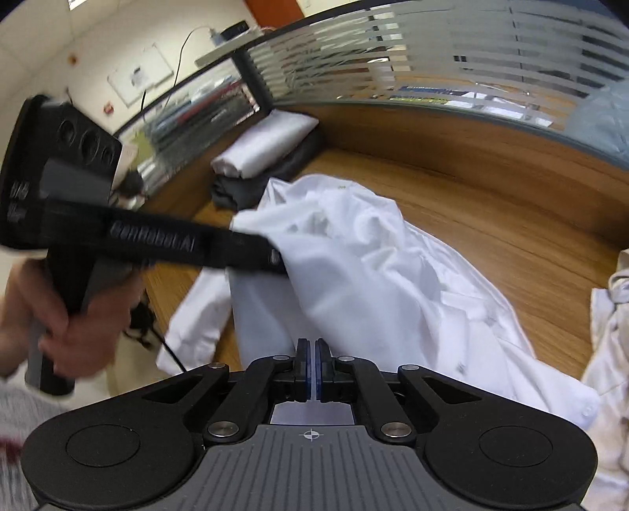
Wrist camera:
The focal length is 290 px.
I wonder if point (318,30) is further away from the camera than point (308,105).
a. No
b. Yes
a. No
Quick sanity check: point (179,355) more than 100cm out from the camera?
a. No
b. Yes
a. No
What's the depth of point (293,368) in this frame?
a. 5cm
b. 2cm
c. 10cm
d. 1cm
c. 10cm
